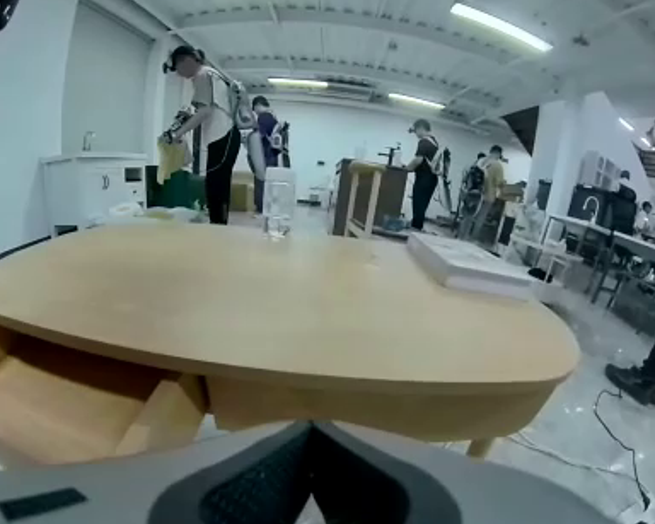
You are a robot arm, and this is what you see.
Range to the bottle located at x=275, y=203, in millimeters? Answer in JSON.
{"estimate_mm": 535}

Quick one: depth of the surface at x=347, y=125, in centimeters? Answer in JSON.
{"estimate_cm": 491.2}

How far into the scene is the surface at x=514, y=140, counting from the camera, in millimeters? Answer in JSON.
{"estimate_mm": 4910}

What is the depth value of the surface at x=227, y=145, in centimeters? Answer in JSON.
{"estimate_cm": 180.1}

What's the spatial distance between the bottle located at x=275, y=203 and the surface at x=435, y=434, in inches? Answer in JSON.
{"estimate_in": 19.2}

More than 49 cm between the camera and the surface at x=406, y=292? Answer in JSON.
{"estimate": false}

